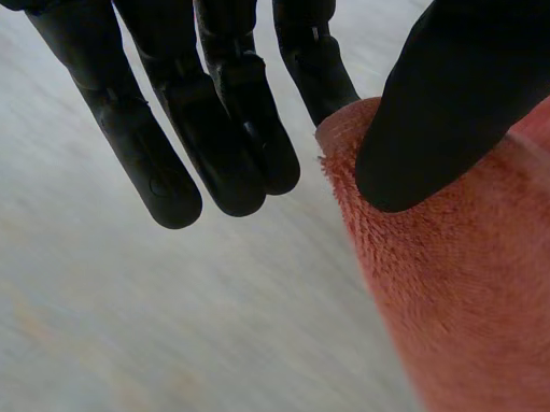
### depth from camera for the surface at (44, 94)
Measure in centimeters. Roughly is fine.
66 cm.

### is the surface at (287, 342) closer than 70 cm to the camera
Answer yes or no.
Yes.

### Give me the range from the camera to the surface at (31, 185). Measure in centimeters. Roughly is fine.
60 cm.

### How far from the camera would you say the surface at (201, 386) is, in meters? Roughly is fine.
0.49 m.

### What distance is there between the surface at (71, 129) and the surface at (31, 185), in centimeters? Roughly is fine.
10 cm.

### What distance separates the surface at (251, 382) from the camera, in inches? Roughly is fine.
20 in.

